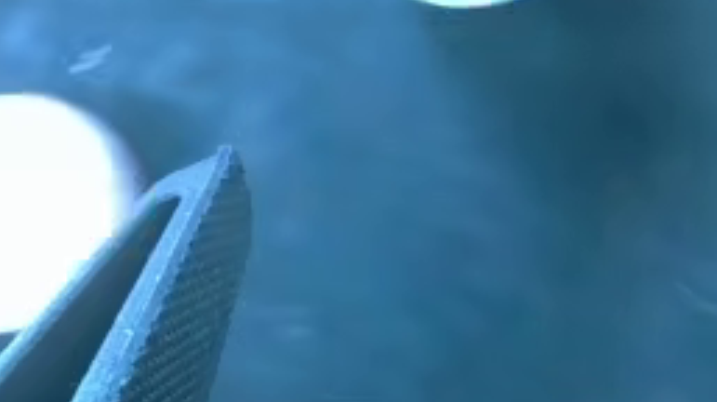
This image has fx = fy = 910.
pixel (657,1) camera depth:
9.2 in
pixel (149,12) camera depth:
11.7 in
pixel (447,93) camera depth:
10.1 in
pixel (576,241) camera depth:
9.3 in
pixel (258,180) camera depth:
10.8 in
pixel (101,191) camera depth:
10.4 in
